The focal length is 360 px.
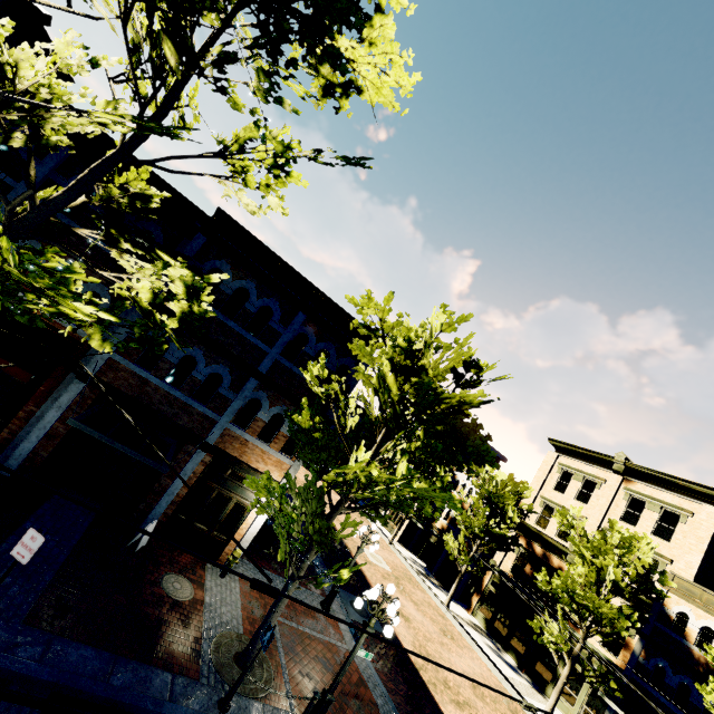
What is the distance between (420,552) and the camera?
3344 centimetres

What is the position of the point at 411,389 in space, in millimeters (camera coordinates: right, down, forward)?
(1410, 858, 9305)

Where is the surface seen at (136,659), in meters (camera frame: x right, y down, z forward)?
(-4.58, 6.29, 7.42)

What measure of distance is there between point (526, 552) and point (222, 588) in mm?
23568

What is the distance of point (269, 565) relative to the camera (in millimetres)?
14570

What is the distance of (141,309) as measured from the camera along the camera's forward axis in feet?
23.7

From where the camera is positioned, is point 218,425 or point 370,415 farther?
point 218,425

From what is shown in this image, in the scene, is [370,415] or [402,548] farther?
[402,548]

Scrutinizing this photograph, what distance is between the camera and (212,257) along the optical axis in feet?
37.9

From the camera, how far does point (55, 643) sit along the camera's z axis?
669 cm

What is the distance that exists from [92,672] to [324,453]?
6.28m

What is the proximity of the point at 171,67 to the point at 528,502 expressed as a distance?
32373 millimetres

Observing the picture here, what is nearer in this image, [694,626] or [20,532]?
[20,532]

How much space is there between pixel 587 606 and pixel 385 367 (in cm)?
1813

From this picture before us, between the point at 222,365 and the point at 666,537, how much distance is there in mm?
26457

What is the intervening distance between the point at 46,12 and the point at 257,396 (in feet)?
70.5

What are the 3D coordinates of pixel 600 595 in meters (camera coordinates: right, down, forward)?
(13.30, 13.00, 19.48)

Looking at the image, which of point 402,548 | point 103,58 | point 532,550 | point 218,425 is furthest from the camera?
point 402,548

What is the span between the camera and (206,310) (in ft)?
28.6

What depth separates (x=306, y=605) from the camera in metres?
2.95

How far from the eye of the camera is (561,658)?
69.2 ft

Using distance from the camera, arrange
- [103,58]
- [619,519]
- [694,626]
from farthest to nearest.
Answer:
[619,519] > [694,626] > [103,58]

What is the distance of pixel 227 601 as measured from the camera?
10805mm
